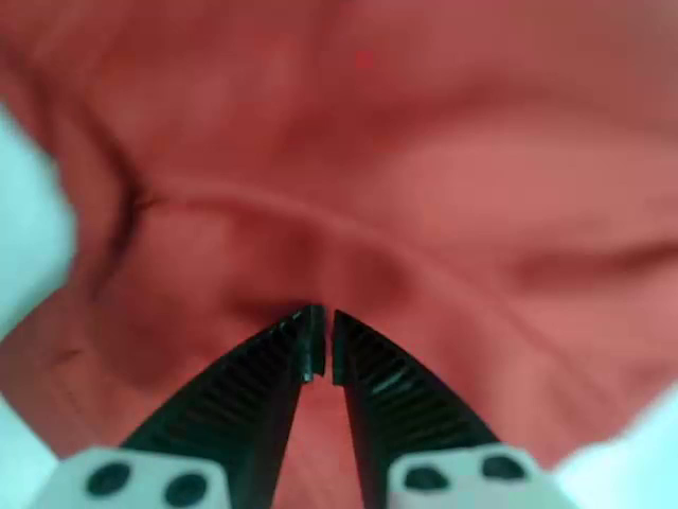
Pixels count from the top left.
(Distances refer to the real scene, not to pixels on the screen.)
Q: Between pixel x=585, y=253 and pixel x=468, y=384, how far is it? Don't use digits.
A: Five centimetres
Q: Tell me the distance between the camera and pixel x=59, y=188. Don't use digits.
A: Thirteen centimetres
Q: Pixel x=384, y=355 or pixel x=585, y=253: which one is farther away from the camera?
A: Pixel x=585, y=253
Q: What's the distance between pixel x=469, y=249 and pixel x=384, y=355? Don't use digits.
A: Five centimetres
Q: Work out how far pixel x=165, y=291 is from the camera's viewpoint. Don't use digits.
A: Thirteen centimetres
